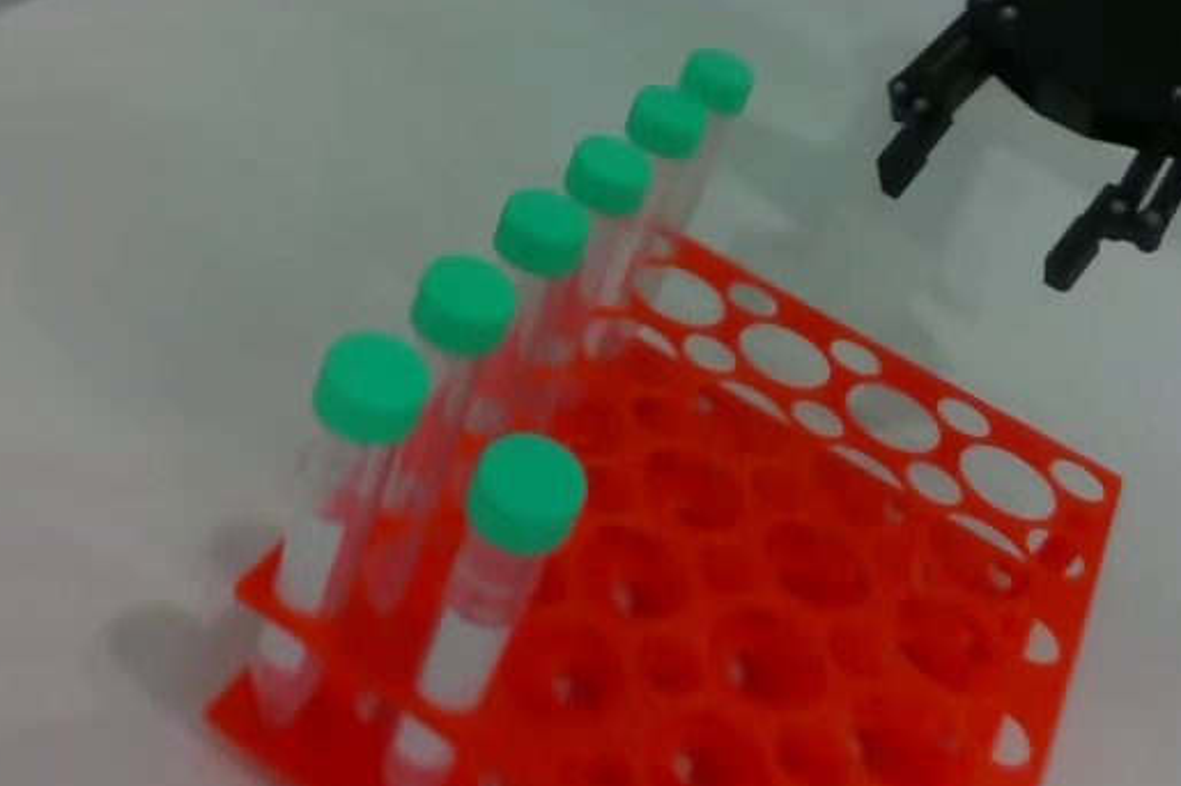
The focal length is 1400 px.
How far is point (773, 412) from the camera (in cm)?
41.2
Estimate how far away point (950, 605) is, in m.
0.357
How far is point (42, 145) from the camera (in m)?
0.474
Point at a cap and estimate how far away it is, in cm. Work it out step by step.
Location: (529, 488)
Opposite edges: (504, 551), (549, 440)
Span in pixels = √((549 - 504)² + (551 - 440)²) = 120 px
Real span ≈ 2.2 cm
Distance from the camera = focal length × real span / span in pixels = 1400 × 2.2 / 120 = 25.7 cm
